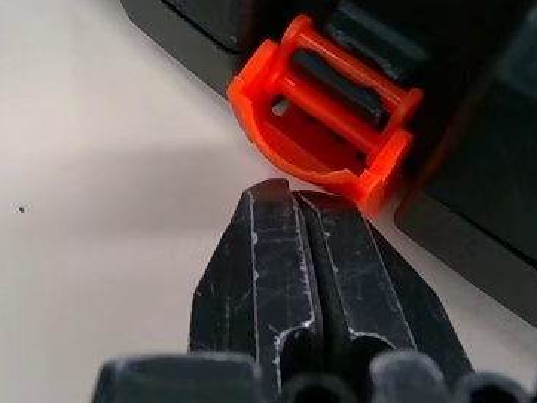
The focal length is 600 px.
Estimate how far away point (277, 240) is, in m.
0.078
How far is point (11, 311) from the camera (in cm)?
11.4
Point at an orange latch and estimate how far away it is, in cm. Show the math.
Pixel: (345, 144)
Edge pixels: (248, 63), (401, 163)
Span in pixels = sqrt((401 - 248)^2 + (163 - 63)^2) = 183 px
Real span: about 2.8 cm
Depth = focal length * real span / span in pixels = 600 * 2.8 / 183 = 9.2 cm
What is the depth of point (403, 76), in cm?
9.1
